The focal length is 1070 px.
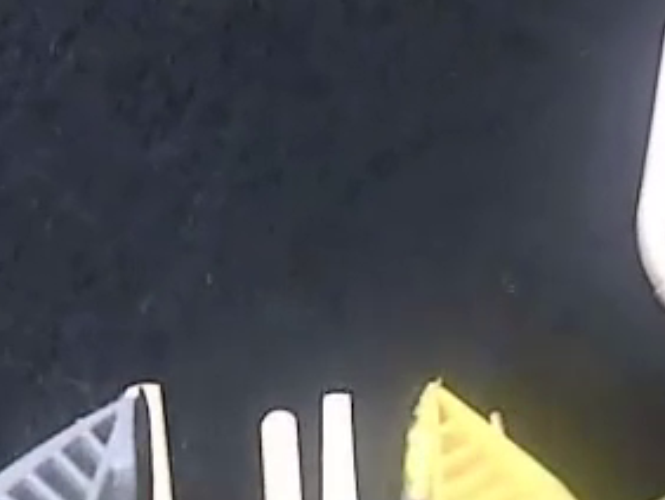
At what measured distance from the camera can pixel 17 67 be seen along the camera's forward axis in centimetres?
16.9

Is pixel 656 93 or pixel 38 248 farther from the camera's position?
pixel 656 93

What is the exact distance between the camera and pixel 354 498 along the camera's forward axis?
6.43 inches

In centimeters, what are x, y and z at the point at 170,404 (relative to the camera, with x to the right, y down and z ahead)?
(-2.4, 2.3, 16.0)

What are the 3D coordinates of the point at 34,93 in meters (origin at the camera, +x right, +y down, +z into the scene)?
(-0.047, -0.025, 0.168)

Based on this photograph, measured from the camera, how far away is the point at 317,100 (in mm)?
181

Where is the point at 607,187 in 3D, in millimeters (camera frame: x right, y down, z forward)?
(48, -11, 191)

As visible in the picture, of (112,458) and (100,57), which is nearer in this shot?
(112,458)

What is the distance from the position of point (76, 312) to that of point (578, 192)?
88 mm

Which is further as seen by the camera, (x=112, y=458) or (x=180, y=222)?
(x=180, y=222)

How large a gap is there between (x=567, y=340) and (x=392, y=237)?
3.4cm

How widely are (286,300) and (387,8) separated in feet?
0.186

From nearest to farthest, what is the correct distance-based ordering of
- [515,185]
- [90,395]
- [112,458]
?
[112,458]
[90,395]
[515,185]

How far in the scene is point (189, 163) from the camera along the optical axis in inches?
6.76

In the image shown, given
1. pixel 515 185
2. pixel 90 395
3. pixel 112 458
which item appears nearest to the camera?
pixel 112 458

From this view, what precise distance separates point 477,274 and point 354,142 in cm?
3.0

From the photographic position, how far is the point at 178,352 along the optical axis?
0.163 metres

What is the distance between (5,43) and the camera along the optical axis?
0.169 meters

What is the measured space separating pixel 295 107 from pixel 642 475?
0.271ft

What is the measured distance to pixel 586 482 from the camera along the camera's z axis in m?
0.174

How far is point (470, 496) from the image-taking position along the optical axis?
0.114m

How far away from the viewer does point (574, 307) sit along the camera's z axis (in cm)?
18.2

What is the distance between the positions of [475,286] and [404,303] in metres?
0.013
